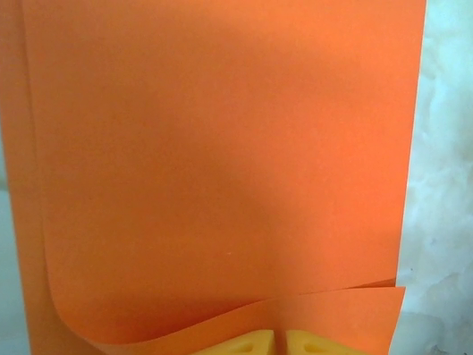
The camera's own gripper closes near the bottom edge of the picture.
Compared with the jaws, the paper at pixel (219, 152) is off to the left.
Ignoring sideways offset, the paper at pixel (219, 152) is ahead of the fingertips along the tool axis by 0.005 metres.
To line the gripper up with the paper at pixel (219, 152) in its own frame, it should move 0.013 metres left and 0.051 metres up.
